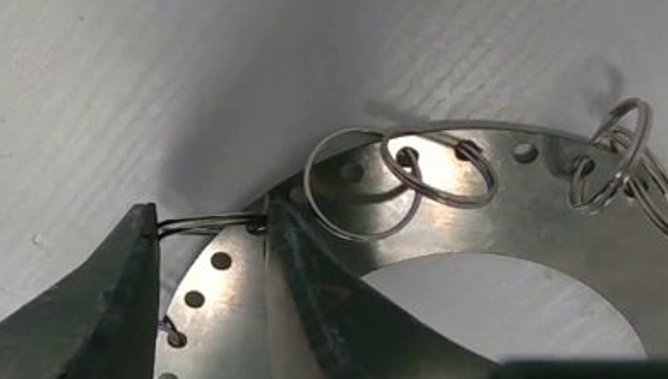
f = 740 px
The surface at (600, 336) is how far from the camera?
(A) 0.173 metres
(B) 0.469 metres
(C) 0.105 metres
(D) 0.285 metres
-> A
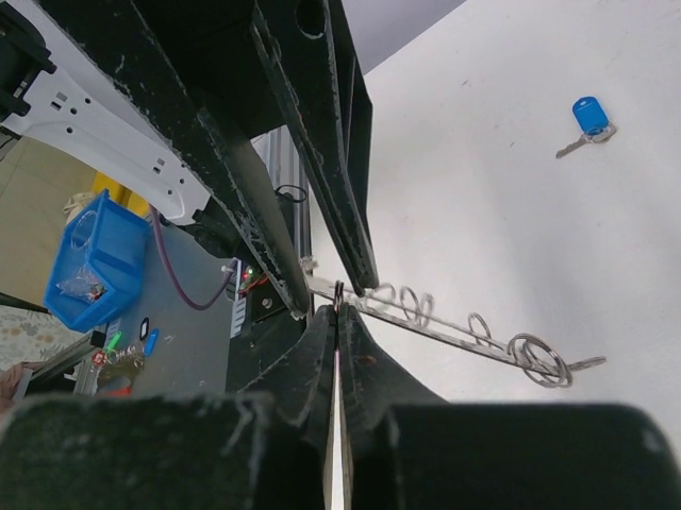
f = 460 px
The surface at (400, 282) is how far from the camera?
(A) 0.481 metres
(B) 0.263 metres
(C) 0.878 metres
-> A
